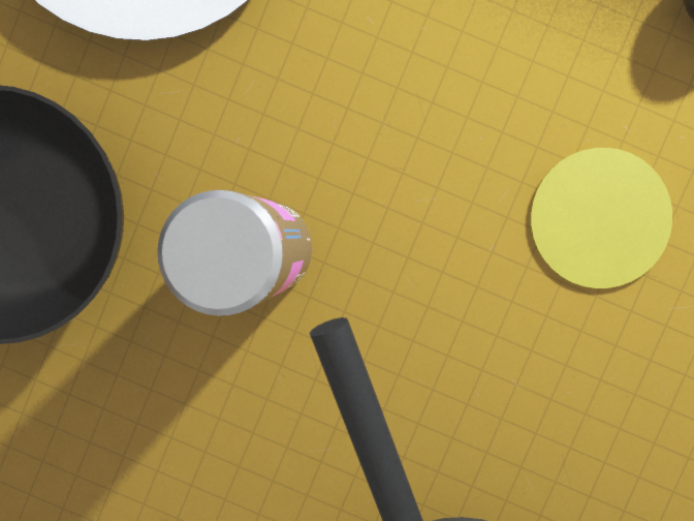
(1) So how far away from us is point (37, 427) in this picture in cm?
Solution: 47.8 centimetres
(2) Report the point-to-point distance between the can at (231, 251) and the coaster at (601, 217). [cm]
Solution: 25.7 centimetres
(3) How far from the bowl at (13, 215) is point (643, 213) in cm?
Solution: 44.2 centimetres
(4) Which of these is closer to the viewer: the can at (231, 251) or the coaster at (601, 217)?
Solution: the can
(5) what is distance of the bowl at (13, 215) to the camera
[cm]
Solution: 46.8 centimetres
